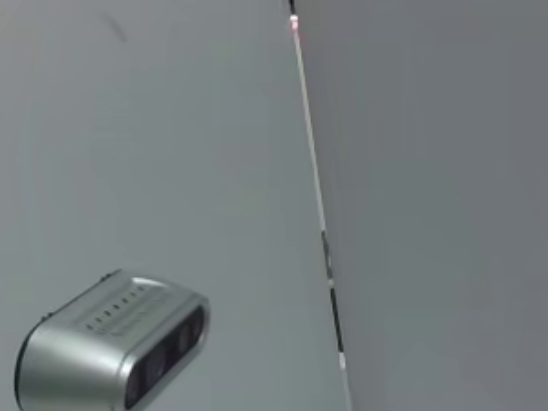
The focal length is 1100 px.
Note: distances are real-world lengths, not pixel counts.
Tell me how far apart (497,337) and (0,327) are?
0.381 meters

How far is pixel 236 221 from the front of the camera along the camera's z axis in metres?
0.965

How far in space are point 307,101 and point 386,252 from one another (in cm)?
16.6

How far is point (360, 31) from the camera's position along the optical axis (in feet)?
2.984

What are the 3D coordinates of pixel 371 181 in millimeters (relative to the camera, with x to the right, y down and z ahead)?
(81, -20, 924)

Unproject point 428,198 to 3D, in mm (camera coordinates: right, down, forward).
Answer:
(119, -5, 860)

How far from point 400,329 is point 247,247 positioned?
0.153 meters

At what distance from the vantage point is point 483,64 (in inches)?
30.83

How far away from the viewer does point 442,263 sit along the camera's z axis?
33.68 inches

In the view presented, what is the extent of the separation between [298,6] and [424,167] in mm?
217

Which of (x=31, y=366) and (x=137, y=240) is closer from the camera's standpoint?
(x=31, y=366)

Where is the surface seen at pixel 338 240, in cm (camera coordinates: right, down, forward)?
(5.8, 3.1, 98.4)

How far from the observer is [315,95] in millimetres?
984

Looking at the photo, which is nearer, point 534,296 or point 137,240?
point 534,296

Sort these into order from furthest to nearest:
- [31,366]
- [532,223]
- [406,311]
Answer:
[406,311] > [532,223] > [31,366]

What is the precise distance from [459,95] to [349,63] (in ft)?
0.474

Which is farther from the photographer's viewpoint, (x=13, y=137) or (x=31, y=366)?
(x=13, y=137)

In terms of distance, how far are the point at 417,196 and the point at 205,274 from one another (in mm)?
199

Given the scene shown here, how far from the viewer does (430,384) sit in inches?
35.14

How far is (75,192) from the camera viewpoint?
89.7 cm

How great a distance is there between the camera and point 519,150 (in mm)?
763

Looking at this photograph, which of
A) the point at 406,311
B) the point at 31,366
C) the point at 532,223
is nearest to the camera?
the point at 31,366

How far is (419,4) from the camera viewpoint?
2.744 ft
